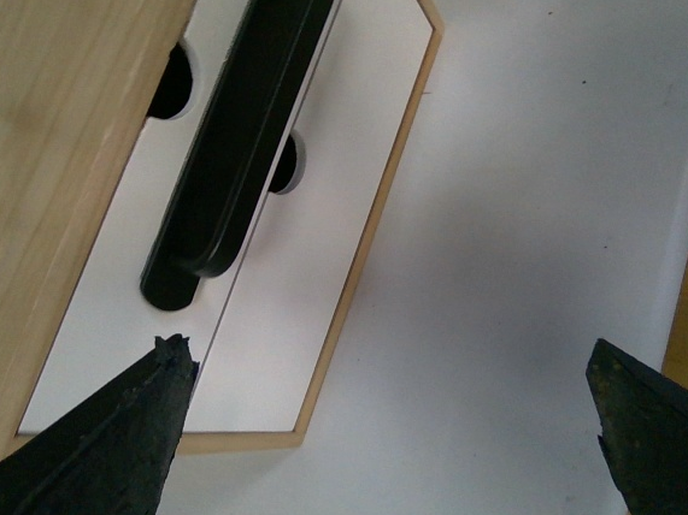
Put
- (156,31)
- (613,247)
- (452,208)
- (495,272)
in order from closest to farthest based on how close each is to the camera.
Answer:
(156,31), (613,247), (495,272), (452,208)

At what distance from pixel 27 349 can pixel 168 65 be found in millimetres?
133

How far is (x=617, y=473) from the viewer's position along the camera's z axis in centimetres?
9.1

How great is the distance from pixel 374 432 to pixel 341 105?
21.2 cm

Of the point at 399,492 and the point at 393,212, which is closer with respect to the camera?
the point at 399,492

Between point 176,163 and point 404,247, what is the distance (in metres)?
0.177

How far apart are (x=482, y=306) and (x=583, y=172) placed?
10.2 centimetres

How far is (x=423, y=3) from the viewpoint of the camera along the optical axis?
1.160ft

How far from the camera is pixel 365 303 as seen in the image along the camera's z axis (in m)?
0.346

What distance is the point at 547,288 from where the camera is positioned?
0.931ft

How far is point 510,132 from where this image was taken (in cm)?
32.6

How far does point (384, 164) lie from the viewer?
356 mm

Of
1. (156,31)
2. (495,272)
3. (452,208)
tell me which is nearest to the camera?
(156,31)

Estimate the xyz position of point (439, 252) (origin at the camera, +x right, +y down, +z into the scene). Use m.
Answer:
(0.065, -0.004, 0.328)

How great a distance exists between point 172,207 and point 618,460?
19.1cm

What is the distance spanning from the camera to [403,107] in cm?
36.2

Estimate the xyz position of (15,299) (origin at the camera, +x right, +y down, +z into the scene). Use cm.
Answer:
(-13.4, 1.7, 19.3)

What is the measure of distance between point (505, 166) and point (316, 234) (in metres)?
0.134

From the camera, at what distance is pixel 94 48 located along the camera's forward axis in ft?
0.735

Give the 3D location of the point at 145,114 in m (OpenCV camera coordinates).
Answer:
(-0.083, -0.060, 0.200)

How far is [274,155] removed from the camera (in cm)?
21.8

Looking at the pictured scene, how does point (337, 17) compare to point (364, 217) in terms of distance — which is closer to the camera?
point (337, 17)
